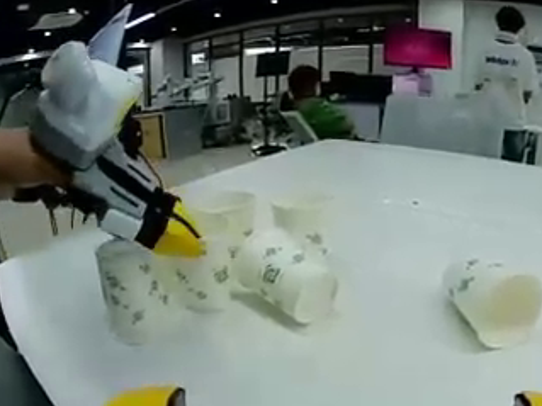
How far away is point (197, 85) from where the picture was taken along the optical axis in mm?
5306

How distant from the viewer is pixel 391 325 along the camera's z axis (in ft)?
0.997

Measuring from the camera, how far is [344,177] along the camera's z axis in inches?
32.16

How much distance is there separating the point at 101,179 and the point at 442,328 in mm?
320

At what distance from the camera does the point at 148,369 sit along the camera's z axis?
272 mm

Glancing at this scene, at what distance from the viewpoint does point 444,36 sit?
8.782ft

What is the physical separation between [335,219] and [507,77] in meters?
2.105

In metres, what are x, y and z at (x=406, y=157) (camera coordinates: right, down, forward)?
(0.415, -0.146, 1.042)

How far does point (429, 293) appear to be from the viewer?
1.136ft

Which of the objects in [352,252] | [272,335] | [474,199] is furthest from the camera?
[474,199]

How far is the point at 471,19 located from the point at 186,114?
4452 mm

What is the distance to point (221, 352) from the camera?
29.0 centimetres

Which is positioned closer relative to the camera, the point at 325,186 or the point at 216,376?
the point at 216,376

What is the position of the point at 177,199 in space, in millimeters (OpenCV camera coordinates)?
(-88, -4, 327)

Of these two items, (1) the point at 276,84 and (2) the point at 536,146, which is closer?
(2) the point at 536,146

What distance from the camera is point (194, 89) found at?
531.6cm

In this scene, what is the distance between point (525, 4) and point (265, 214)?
5.504 metres

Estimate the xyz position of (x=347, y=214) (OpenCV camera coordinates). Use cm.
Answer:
(12.7, 2.0, 58.9)

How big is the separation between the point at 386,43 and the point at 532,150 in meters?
1.551

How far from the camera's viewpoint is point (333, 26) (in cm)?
521.0

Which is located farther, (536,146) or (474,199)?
(536,146)

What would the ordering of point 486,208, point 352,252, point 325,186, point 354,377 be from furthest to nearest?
point 325,186
point 486,208
point 352,252
point 354,377

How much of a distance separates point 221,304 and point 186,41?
6257 mm
